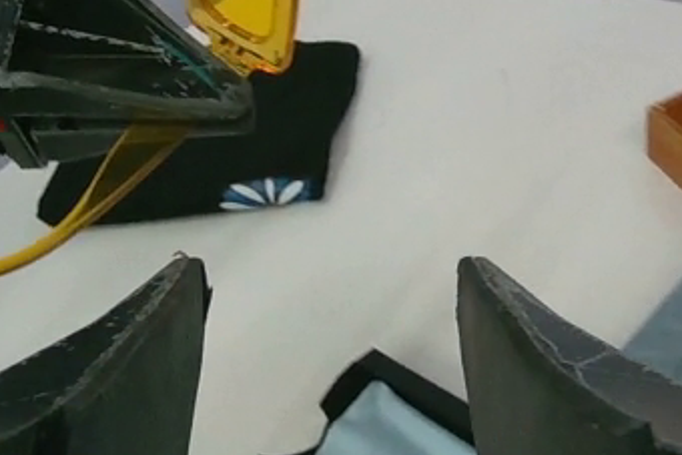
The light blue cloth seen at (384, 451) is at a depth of 18.0 inches.
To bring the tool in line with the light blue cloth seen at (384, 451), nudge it right.
